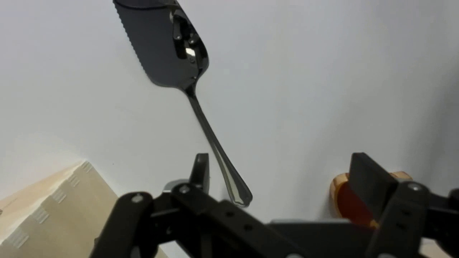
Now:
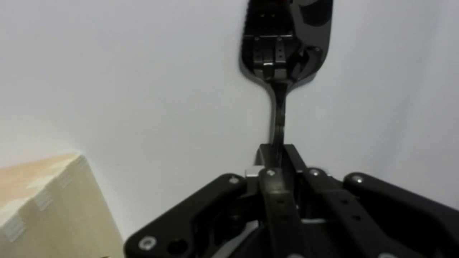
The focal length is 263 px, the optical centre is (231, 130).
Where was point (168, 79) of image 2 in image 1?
[125, 92]
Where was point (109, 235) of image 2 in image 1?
hidden
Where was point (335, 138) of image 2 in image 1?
[270, 109]
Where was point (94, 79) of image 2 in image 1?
[76, 105]
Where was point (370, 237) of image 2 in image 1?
on the gripper
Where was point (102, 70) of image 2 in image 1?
[78, 97]
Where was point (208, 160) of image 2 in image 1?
[175, 147]
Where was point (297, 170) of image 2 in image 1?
on the gripper
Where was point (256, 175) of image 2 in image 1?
on the gripper
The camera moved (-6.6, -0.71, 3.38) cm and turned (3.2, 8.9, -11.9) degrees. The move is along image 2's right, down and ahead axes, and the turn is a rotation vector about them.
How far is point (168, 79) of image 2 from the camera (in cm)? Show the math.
Match in image 1: (125, 92)
Lens distortion: small
Corrected for the turn = (125, 92) rotated by (-3.2, -8.9, 11.9) degrees = (85, 78)
Parallax in x = 85 − 168 = -83 px
Pixels from centre = 85 − 231 = -146 px
Depth = (focal length × move right − pixels from centre × move ahead) ÷ parallax = (263 × (-6.6) − (-146) × 3.38) ÷ (-83) = (-1735.8 − (-493.48)) ÷ (-83) = -1242.32 ÷ (-83) = 15.0 cm
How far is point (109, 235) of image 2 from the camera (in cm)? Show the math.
Match in image 1: hidden, so can't triangulate
Depth by eye ≈ 18.1 cm
